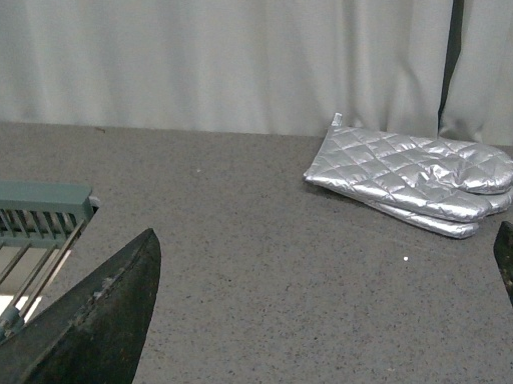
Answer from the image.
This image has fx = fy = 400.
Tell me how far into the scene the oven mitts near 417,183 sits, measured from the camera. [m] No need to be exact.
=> About 0.49 m
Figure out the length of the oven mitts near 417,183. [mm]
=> About 250 mm
